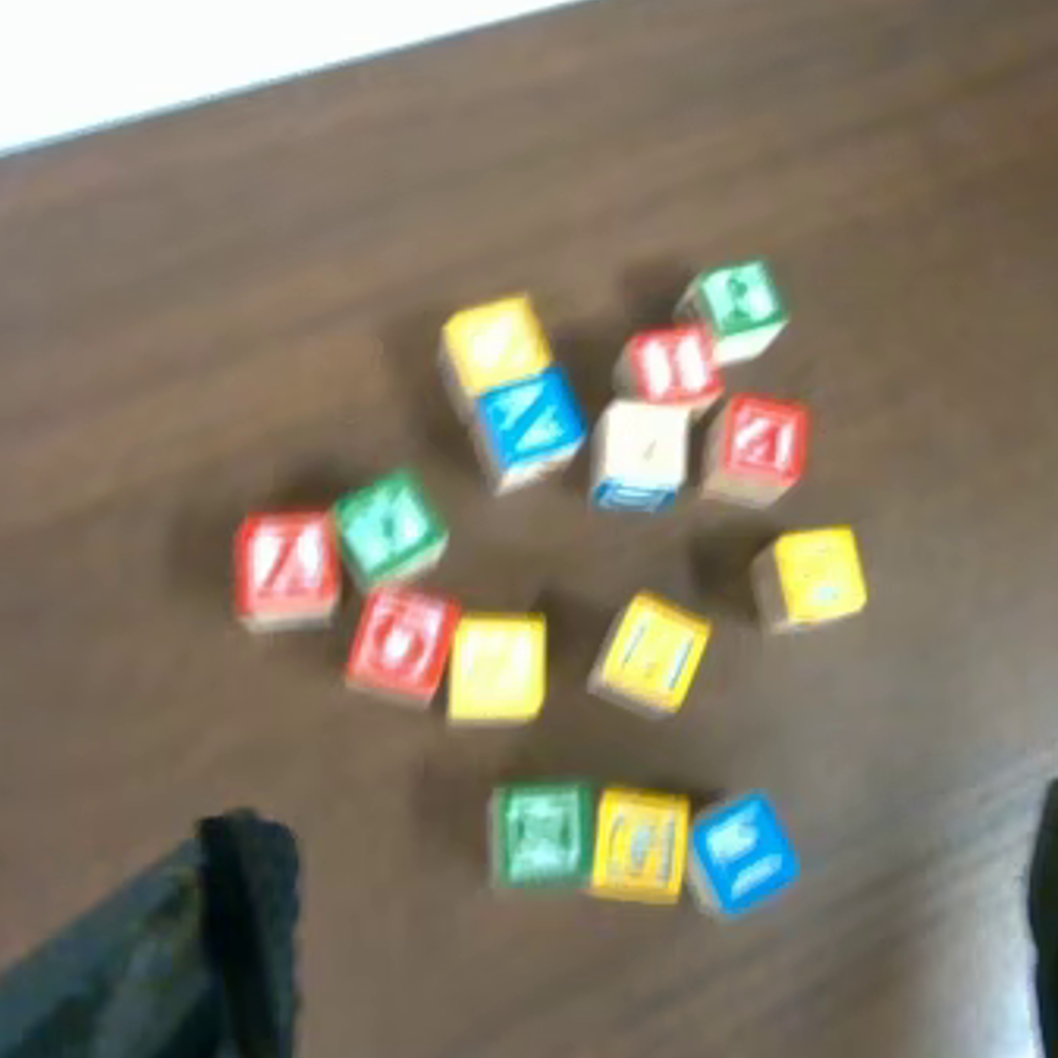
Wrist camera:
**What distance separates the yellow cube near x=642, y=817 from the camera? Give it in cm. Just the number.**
34.4

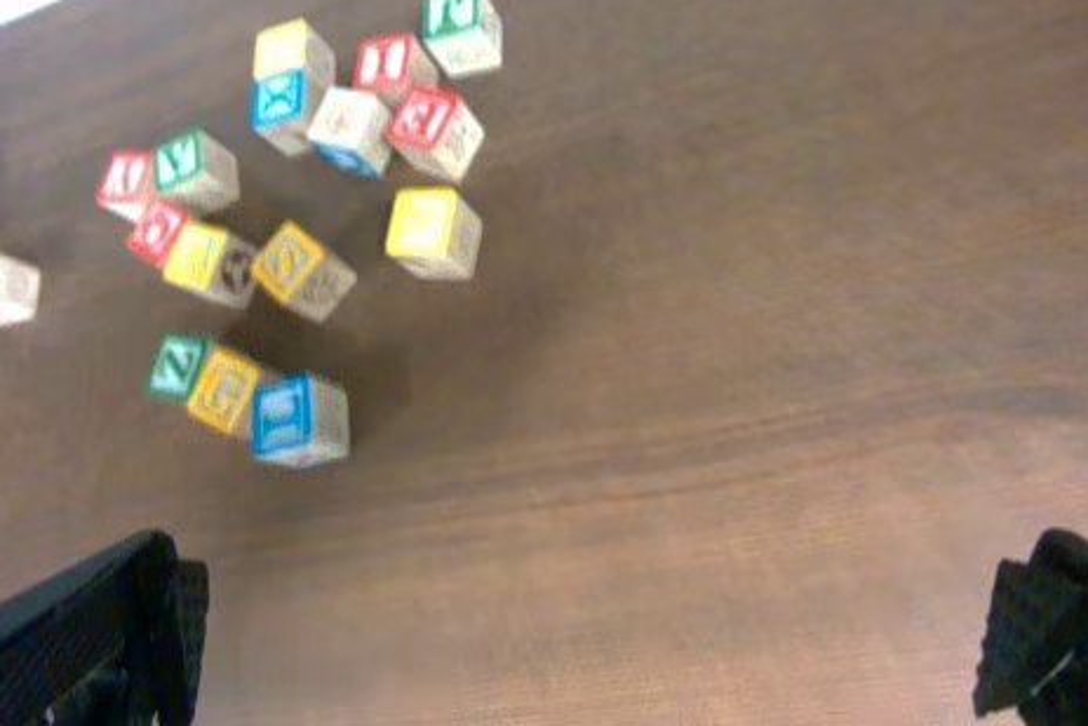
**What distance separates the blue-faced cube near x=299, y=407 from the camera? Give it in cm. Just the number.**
33.0

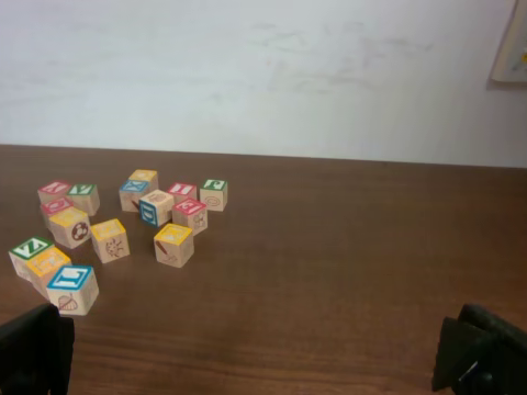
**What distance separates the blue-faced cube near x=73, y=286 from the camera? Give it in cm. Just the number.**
29.9

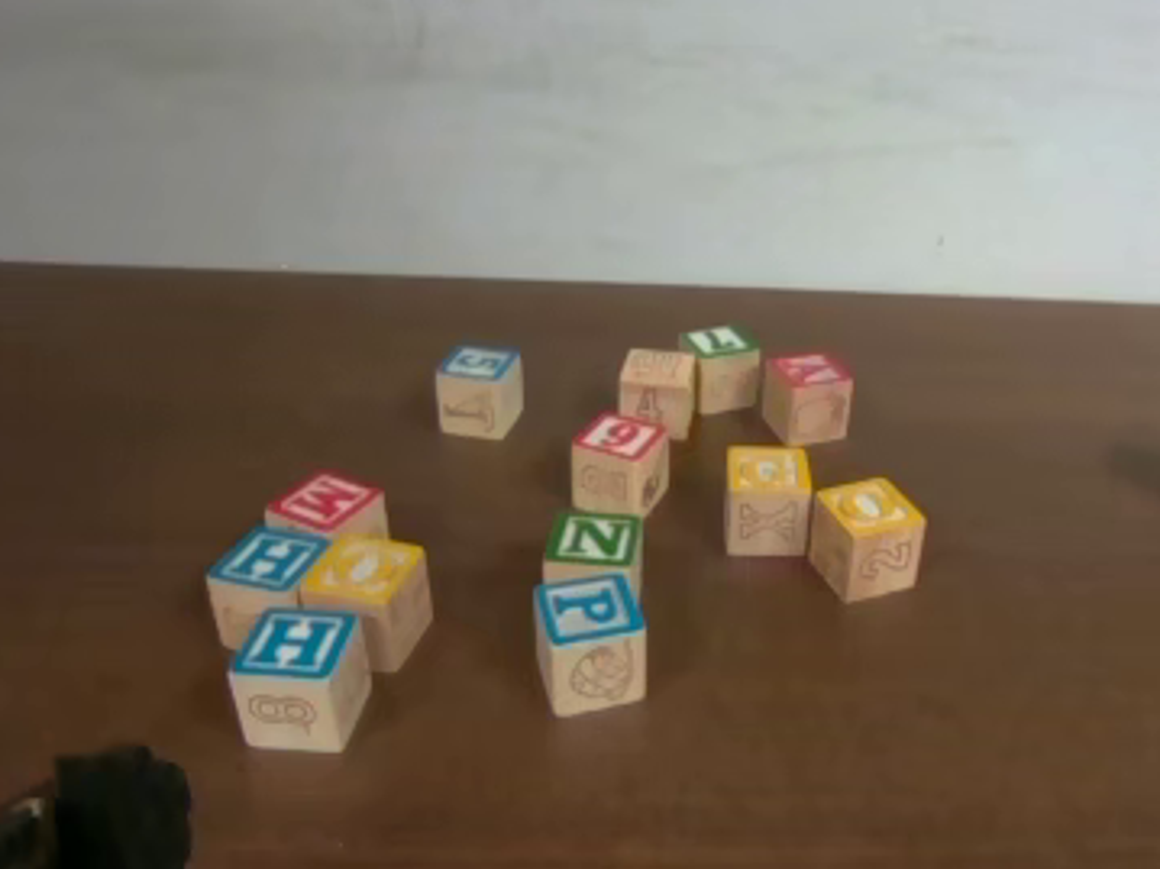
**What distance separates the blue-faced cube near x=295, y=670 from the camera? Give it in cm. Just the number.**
29.9

